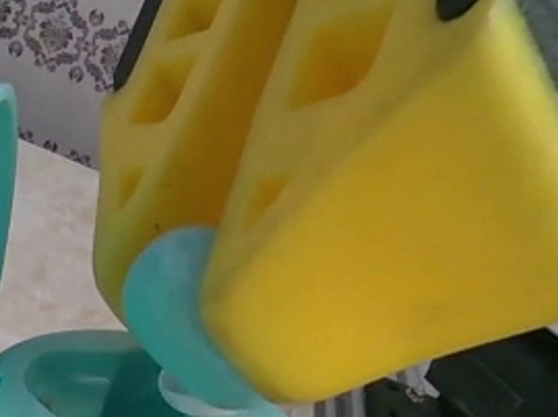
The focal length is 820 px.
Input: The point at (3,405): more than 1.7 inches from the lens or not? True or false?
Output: True.
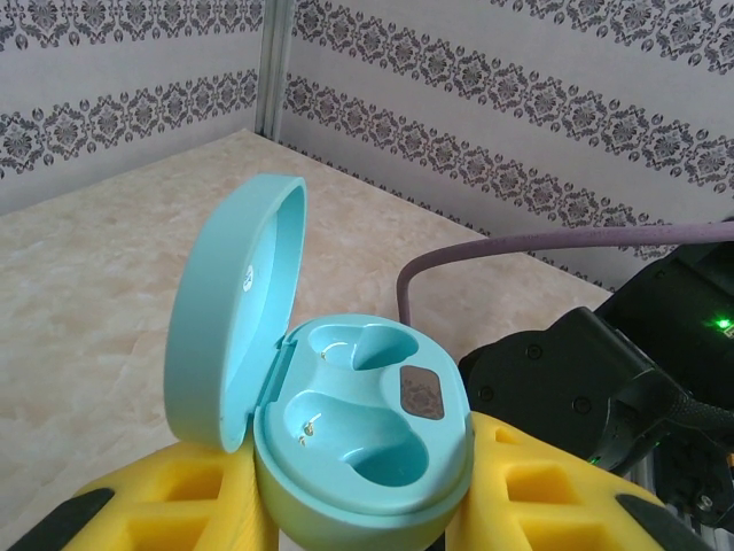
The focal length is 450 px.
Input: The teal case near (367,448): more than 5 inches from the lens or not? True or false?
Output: False.
